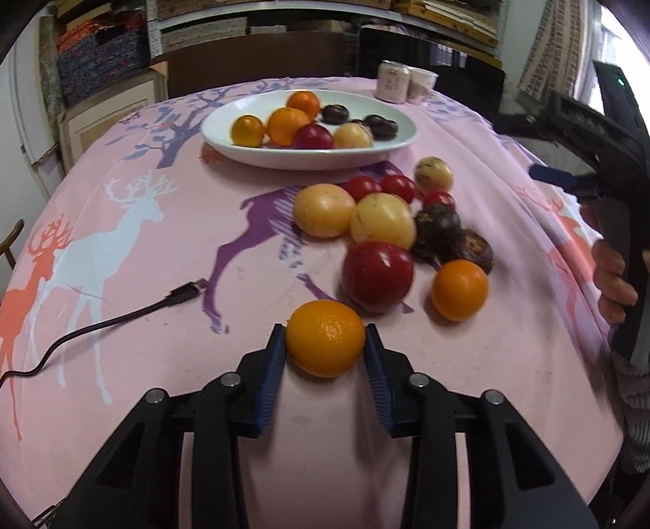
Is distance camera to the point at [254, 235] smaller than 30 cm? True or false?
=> true
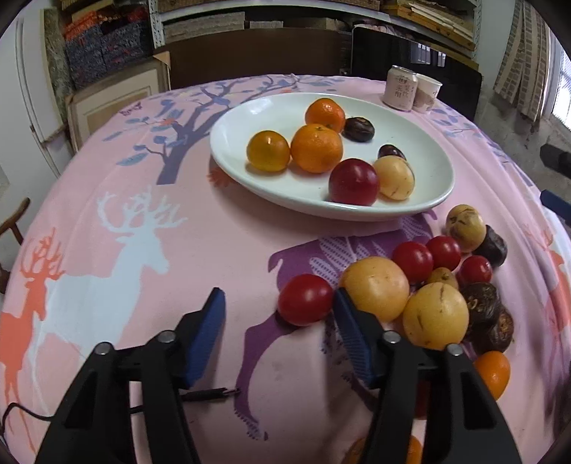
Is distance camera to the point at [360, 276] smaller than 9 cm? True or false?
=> false
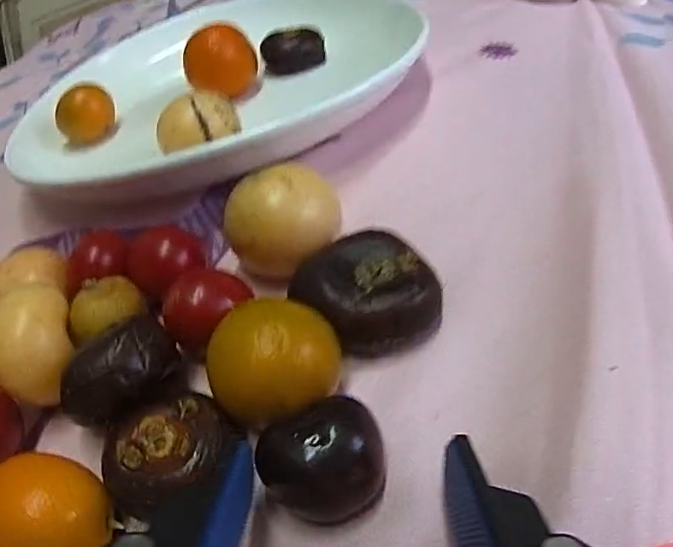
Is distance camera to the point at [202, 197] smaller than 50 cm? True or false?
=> true
